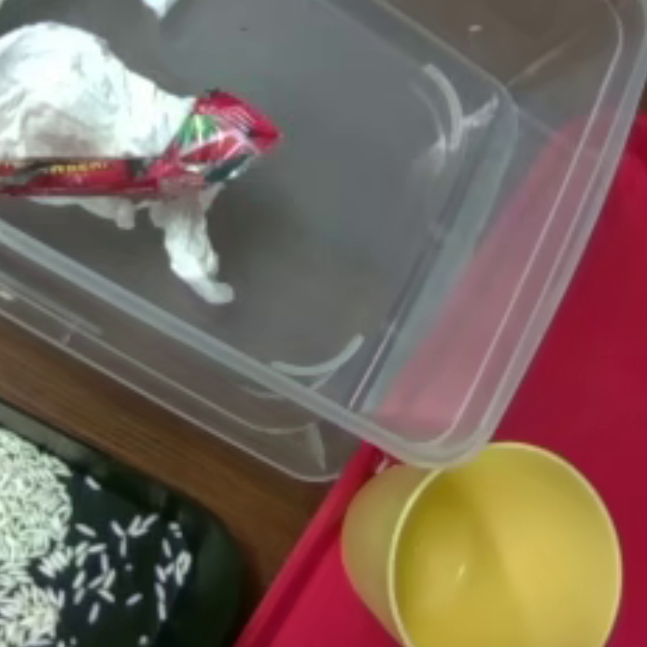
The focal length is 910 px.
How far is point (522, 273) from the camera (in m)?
0.291
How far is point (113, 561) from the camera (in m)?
0.316
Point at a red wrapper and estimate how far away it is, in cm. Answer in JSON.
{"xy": [222, 135], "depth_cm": 30.2}
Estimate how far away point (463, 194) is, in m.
0.385
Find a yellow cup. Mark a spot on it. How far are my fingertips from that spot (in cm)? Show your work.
Where the fingertips would meet: at (330, 540), depth ≈ 9.5 cm
Yellow cup: at (480, 539), depth ≈ 32.7 cm
Ahead = object depth - fingertip depth = 32.7 - 9.5 = 23.2 cm
Right of the fingertips ≈ 5.2 cm
Down from the fingertips ≈ 8.2 cm
Total distance = √(ahead² + right² + down²) = √(23.2² + 5.2² + 8.2²) = 25.1 cm
